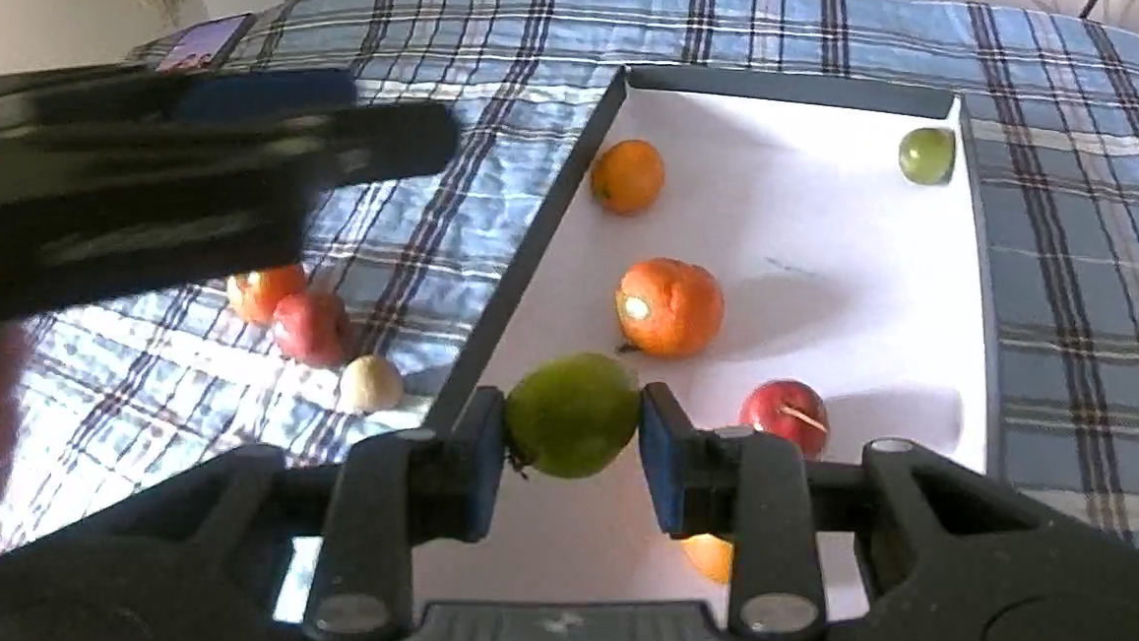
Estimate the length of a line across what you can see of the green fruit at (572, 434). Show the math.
True span ≈ 2.4 cm
Edge pixels: (572, 355), (572, 479)
Apparent span = 479 - 355 = 124 px
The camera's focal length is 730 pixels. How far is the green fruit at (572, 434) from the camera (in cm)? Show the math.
Depth = focal length · true span / apparent span = 730 · 2.4 / 124 = 14.1 cm
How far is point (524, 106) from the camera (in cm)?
42.1
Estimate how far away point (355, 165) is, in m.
0.163
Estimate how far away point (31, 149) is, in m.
0.102
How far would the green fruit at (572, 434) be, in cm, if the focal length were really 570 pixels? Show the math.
Depth = focal length · true span / apparent span = 570 · 2.4 / 124 = 11.0 cm
